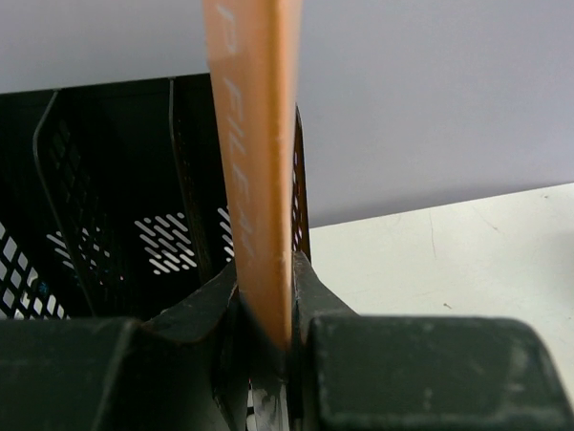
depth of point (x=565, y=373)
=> roughly 15.1 inches
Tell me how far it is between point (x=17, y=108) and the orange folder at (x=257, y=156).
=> roughly 11.7 inches
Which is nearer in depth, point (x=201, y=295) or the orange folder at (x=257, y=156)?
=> the orange folder at (x=257, y=156)
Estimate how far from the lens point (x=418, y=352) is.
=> roughly 1.3 inches
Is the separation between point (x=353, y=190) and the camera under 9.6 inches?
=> no
